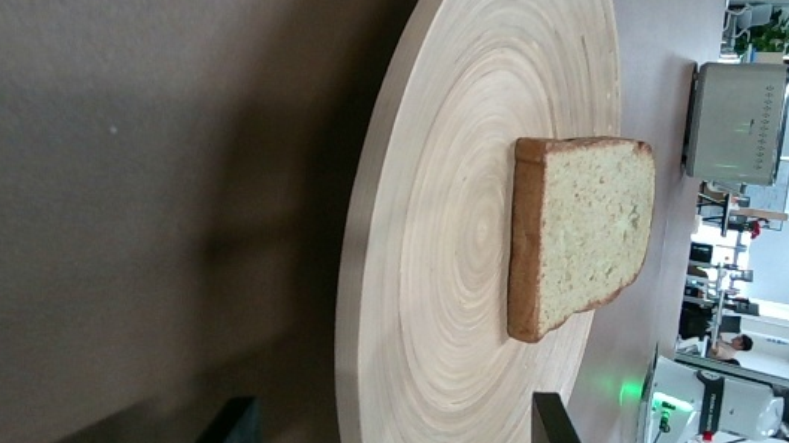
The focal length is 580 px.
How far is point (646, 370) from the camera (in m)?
1.210
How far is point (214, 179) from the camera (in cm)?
15.7
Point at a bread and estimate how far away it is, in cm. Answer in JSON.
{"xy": [583, 191], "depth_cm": 34.5}
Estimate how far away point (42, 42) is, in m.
0.114
